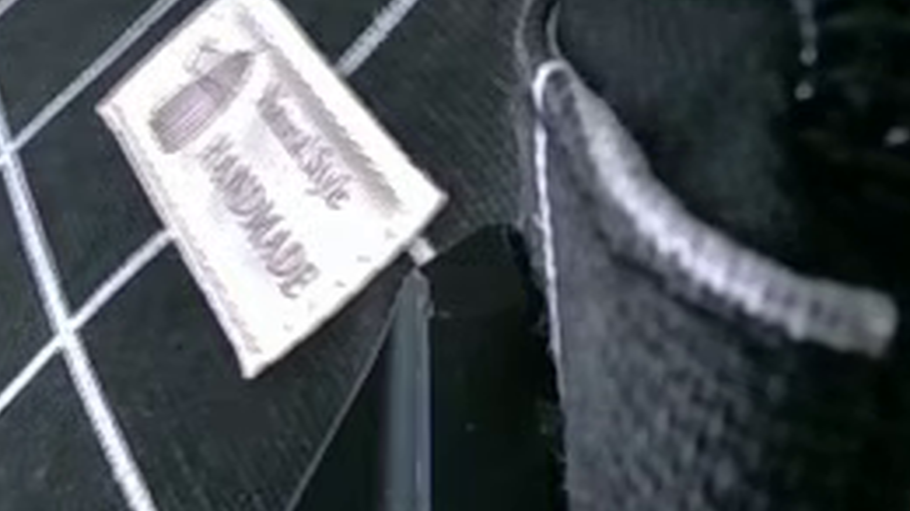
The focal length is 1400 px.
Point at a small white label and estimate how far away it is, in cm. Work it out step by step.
Position in the image: (281, 190)
Opposite edges: (175, 240), (348, 93)
Size in pixels = sqrt((348 - 175)^2 + (240 - 93)^2) = 227 px
Actual size: about 2.3 cm
Depth = focal length * actual size / size in pixels = 1400 * 2.3 / 227 = 14.2 cm
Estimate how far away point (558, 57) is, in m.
0.062
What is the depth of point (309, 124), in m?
0.137
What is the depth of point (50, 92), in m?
0.161
